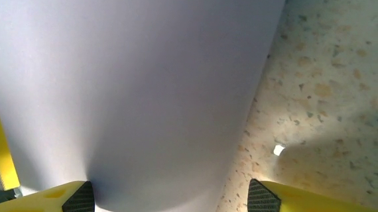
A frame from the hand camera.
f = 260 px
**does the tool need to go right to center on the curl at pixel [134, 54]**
No

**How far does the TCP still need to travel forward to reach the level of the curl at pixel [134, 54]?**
Around 0.6 centimeters to go.

